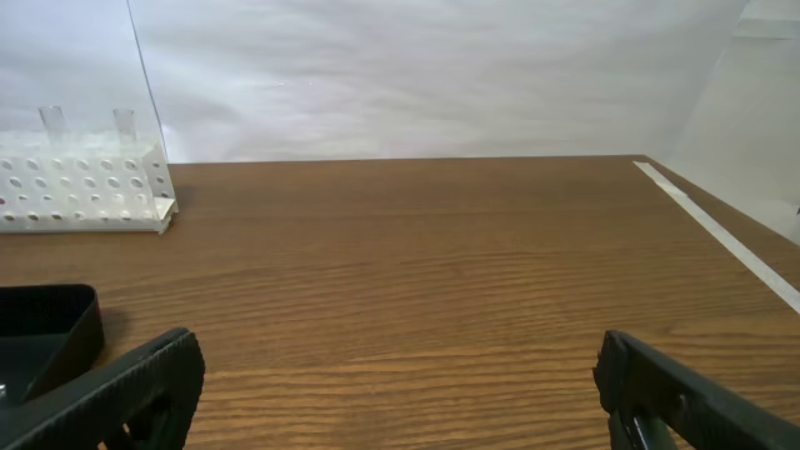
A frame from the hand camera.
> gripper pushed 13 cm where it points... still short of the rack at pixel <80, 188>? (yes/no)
yes
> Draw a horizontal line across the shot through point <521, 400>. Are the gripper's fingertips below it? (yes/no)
no
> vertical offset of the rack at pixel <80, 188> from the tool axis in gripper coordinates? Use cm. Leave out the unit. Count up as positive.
-8.3
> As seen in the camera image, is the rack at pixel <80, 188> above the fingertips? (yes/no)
yes
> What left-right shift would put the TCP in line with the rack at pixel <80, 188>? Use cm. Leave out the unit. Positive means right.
-32.3
